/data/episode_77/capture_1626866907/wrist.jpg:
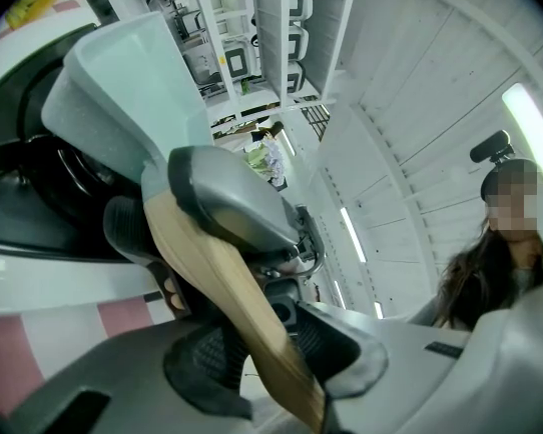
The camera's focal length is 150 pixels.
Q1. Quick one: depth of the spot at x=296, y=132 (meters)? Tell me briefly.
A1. 4.26 m, roughly.

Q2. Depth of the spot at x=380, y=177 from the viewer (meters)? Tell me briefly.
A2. Roughly 2.04 m.

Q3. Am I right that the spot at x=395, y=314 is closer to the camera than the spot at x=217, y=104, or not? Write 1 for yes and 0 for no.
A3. 0

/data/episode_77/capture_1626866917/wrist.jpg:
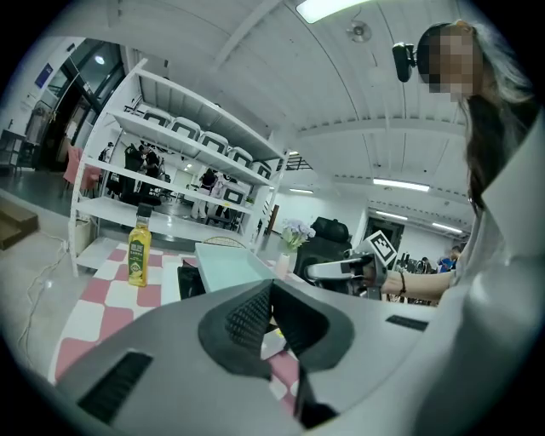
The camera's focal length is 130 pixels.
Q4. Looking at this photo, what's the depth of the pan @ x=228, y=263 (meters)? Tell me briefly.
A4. About 0.30 m from the camera.

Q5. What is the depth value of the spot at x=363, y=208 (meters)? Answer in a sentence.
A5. The spot at x=363, y=208 sits about 3.62 m away.

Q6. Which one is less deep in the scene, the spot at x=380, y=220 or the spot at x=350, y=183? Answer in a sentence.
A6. The spot at x=350, y=183 is closer.

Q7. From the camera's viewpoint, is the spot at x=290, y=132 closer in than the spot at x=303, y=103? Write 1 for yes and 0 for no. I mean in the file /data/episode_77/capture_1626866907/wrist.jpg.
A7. 0

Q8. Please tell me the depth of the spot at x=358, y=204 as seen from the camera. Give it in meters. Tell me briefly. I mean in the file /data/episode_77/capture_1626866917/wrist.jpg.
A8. Somewhere near 3.73 m.

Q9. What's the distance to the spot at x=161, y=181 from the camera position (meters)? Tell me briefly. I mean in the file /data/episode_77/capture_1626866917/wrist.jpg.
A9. 0.81 m, roughly.

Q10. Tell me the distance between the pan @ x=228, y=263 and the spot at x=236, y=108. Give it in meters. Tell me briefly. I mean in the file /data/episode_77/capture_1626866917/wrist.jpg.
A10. Straight line: 2.69 m.

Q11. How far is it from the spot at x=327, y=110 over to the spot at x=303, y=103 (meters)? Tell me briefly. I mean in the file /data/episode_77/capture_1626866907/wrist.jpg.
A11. Approximately 3.68 m.

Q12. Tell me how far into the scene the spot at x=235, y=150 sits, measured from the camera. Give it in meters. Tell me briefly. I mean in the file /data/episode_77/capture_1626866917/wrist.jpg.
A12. Close to 1.29 m.

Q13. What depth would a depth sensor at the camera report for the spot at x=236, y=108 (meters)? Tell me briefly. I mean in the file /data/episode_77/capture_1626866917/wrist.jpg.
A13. 1.86 m from the camera.

